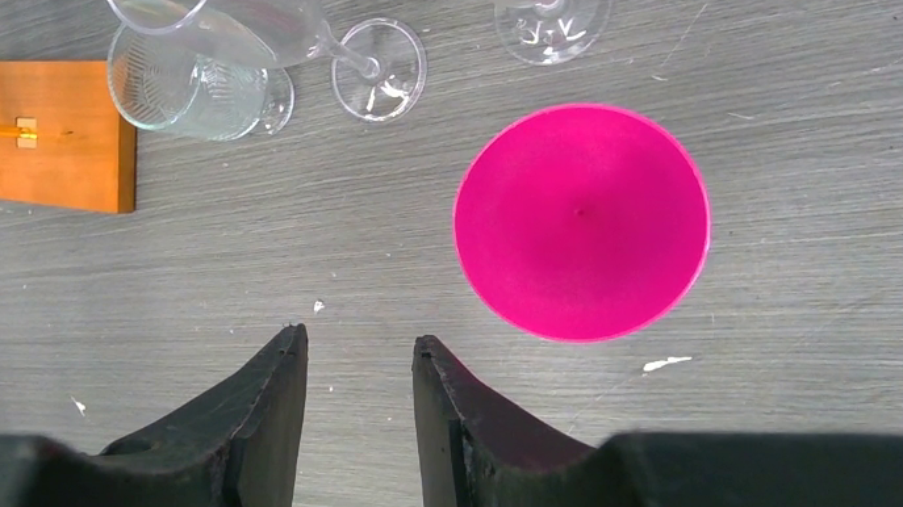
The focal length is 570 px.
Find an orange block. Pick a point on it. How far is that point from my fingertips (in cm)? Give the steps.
Where the fingertips would meet: pixel (357, 340), depth ~ 14.9 cm
Orange block: pixel (72, 175), depth ~ 47.2 cm
Forward = object depth - fingertip depth = 47.2 - 14.9 = 32.3 cm
Right of the fingertips ~ -24.5 cm
Down from the fingertips ~ -10.1 cm
Distance = sqrt(forward**2 + right**2 + down**2) = sqrt(32.3**2 + (-24.5)**2 + (-10.1)**2) = 41.8 cm
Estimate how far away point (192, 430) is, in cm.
8.0
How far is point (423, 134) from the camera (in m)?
0.377
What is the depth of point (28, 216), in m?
0.528
